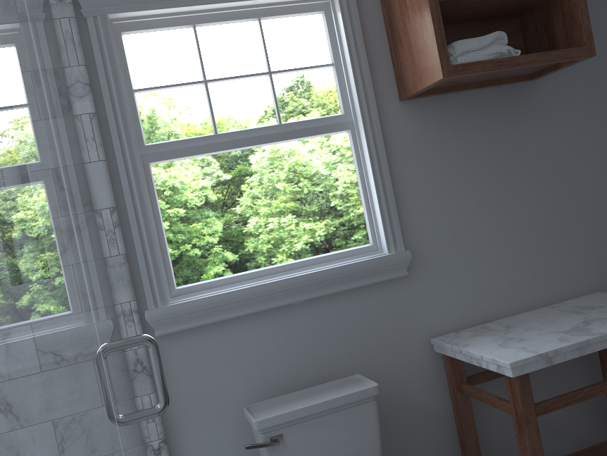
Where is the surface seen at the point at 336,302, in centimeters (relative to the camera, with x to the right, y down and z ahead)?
(13, 28, 237)

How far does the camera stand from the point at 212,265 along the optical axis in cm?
1439

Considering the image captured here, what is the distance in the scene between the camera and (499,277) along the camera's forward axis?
2.57 meters

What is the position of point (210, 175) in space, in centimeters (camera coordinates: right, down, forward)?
(-218, -123, 1475)

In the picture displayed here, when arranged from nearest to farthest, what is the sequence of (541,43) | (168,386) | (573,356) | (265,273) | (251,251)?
1. (573,356)
2. (168,386)
3. (265,273)
4. (541,43)
5. (251,251)

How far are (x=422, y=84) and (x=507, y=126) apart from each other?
0.54 m

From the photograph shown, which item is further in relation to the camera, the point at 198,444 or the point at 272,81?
the point at 272,81

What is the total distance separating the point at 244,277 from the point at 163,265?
11.8 inches

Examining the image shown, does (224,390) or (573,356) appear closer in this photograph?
(573,356)

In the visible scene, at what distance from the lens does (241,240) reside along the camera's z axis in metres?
14.5

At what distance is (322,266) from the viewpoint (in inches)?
94.1

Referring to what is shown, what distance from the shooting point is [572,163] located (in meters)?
2.68

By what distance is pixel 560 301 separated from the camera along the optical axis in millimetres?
2646

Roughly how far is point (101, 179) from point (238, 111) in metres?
13.3

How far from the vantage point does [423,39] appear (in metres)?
2.20

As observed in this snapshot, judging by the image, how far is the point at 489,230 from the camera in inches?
101

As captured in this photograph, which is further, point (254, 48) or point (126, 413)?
point (254, 48)

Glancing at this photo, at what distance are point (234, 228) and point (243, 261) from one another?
809 millimetres

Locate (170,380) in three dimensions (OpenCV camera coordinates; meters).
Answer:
(-0.47, 0.54, 2.20)

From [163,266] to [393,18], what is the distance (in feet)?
4.15

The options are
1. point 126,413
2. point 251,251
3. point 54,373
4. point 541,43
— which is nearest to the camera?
point 126,413

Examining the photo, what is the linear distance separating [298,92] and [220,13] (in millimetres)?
13116

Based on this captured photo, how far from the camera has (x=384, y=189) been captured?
95.4 inches
